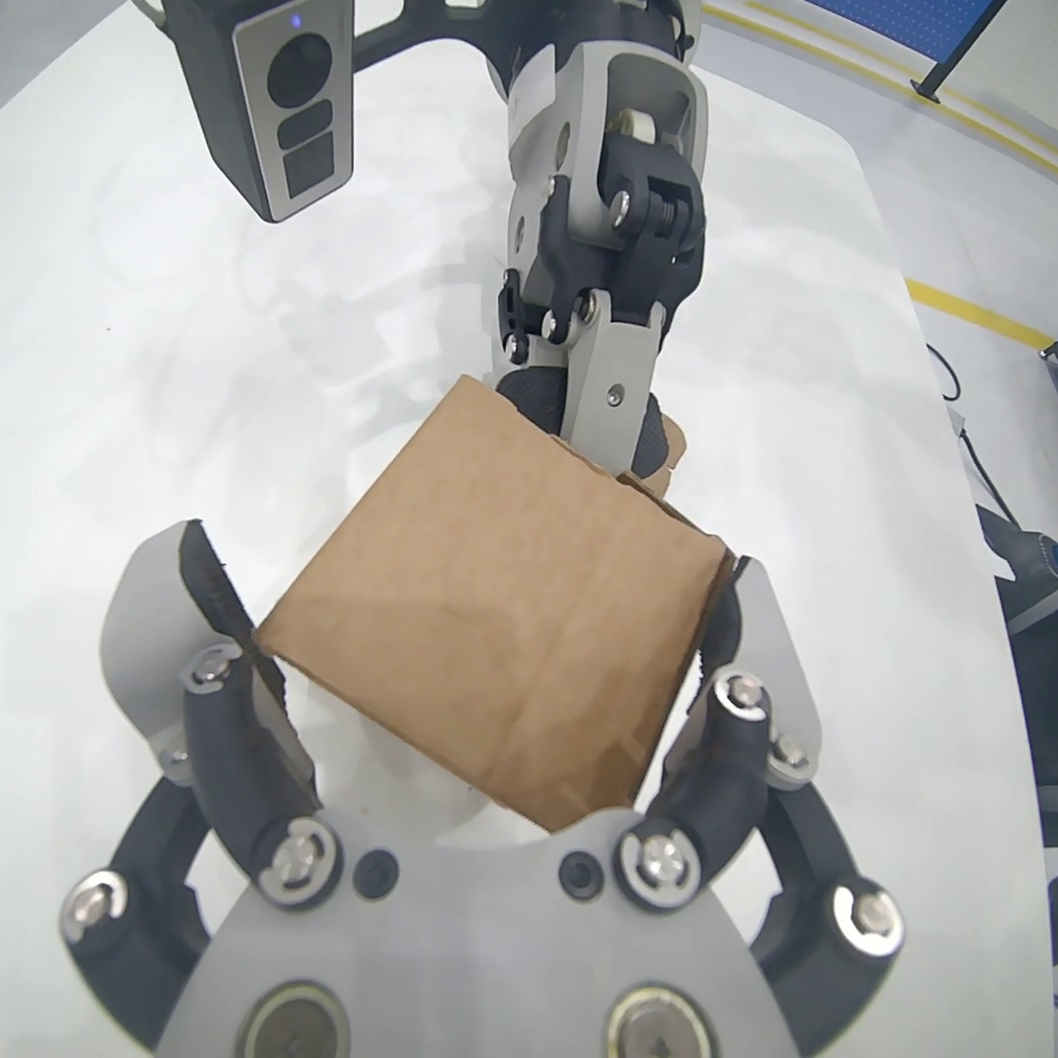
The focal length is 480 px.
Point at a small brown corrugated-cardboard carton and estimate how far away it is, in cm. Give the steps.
Location: (507, 604)
Endpoints: (357, 505), (667, 708)
Apparent size = √((667 - 357)² + (708 - 505)²) = 371 px
Physical size ≈ 8.2 cm
Depth = focal length × physical size / apparent size = 480 × 8.2 / 371 = 10.6 cm
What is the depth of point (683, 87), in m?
0.12
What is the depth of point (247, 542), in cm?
17.5
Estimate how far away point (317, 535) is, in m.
0.18
